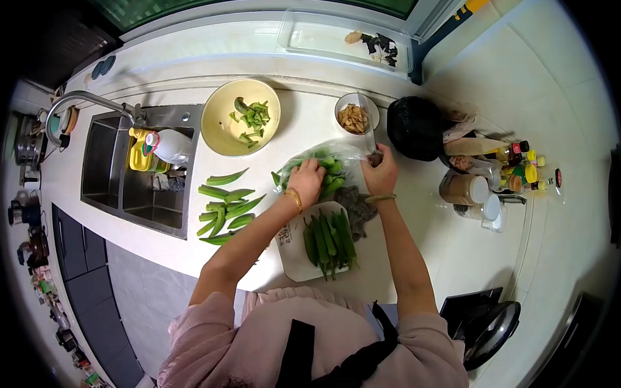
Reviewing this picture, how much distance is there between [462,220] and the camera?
55.4 cm

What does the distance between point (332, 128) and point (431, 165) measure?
0.33 m

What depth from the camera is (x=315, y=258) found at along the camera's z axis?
0.52 m

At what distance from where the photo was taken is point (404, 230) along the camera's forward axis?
1.166 ft

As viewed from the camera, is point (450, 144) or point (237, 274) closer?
point (237, 274)

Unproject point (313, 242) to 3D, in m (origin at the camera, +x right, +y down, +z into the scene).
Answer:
(0.007, 0.123, 0.506)

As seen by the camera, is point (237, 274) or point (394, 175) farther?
point (394, 175)

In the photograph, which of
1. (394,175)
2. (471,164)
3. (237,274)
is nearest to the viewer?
(237,274)

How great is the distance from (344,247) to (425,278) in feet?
0.72

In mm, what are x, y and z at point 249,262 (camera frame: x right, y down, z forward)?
(-108, 120, 340)

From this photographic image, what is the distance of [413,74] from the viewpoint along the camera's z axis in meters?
0.36

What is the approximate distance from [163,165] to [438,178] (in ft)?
3.25

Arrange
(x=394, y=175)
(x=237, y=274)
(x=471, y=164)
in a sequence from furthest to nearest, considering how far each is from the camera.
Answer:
(x=471, y=164), (x=394, y=175), (x=237, y=274)

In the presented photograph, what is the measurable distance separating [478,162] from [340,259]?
0.51 metres

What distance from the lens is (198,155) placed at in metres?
0.53

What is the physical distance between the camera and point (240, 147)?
0.50 m

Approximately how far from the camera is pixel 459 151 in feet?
1.46

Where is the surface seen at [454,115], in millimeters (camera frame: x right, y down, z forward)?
(397, -217, 434)

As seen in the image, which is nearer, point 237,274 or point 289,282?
point 237,274

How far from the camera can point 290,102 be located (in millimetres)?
530

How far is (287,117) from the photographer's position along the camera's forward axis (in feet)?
1.75

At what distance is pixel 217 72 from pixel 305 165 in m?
0.39

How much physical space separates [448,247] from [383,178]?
0.42 meters
